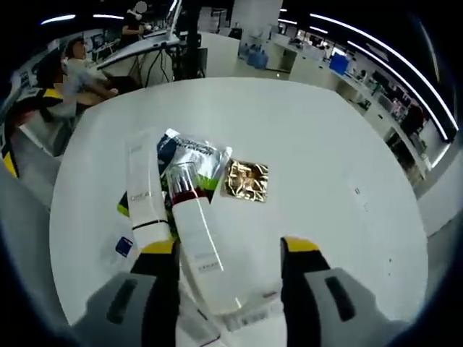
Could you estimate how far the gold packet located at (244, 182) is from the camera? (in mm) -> 211mm
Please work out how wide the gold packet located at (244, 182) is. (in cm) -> 6.0cm
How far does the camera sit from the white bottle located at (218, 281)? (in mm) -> 107mm
